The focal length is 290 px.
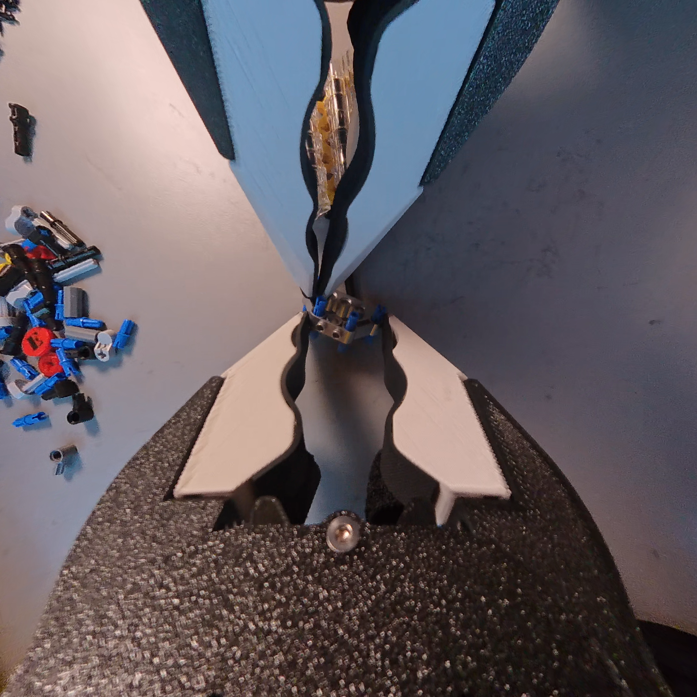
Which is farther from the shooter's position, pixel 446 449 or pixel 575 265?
pixel 575 265

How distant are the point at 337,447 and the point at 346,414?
1.9cm

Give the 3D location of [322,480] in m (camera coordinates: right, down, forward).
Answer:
(-0.014, 0.071, 0.158)

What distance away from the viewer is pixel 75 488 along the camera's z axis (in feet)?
0.526

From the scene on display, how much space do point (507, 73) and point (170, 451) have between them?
127mm

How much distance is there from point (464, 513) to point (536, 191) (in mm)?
170

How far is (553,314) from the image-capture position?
6.14 inches

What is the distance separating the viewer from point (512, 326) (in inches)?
6.16

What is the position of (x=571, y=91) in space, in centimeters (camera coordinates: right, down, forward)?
(11.9, -13.7, 15.6)

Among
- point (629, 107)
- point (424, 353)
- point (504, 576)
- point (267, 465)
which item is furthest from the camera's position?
point (629, 107)

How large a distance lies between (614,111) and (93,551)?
0.268 m

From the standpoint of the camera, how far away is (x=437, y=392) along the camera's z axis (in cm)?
8.9

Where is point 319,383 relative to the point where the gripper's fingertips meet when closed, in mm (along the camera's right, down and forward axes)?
(-16, 34, 6)

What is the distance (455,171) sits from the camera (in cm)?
15.7

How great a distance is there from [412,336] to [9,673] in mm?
282

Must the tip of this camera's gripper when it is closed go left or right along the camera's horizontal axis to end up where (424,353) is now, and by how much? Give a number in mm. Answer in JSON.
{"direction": "right", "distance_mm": 28}

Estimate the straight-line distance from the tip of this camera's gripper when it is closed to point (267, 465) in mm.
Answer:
97

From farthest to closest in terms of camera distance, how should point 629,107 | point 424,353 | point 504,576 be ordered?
point 629,107, point 424,353, point 504,576

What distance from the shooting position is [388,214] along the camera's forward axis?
4.01 inches

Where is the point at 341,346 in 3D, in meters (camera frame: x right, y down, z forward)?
(-0.004, -0.001, 0.149)

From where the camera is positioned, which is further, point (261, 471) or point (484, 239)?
point (484, 239)

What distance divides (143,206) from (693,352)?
30.4 centimetres

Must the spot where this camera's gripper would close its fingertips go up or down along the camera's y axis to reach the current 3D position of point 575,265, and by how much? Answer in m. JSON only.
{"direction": "up", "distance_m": 0.030}

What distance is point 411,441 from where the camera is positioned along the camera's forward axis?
0.242ft

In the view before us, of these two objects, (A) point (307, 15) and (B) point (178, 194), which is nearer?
(A) point (307, 15)

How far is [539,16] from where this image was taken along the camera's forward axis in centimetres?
6.7

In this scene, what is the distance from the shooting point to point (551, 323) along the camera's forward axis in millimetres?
156
